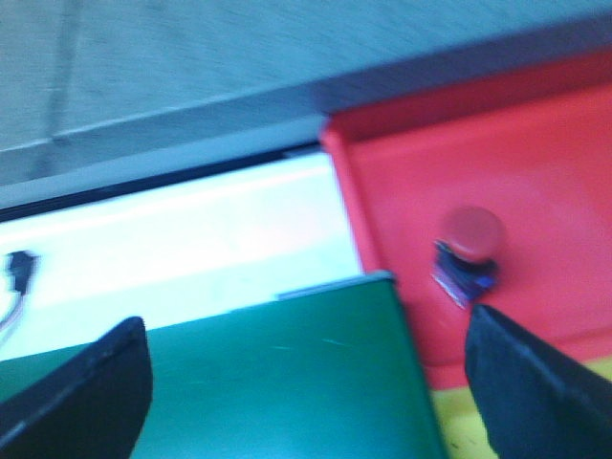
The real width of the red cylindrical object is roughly 4cm.
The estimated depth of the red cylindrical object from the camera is 30cm.
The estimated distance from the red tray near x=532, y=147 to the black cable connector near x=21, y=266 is 46cm.
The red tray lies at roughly 42cm from the camera.
